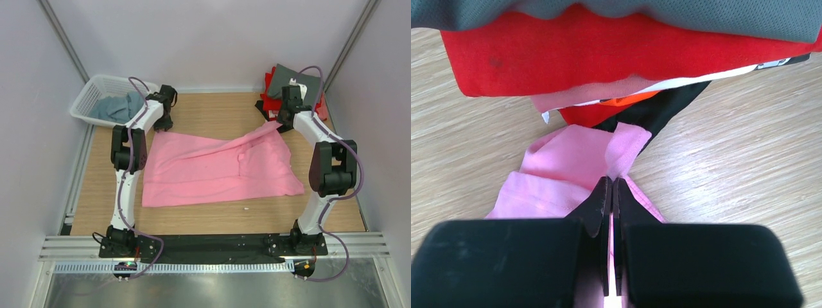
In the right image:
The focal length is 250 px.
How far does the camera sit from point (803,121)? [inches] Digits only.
9.7
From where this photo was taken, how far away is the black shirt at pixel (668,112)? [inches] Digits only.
8.7
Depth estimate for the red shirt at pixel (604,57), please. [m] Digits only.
0.129
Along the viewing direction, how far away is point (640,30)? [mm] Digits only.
120
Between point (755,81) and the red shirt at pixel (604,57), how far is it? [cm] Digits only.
18.3
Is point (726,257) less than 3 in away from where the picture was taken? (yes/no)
Yes
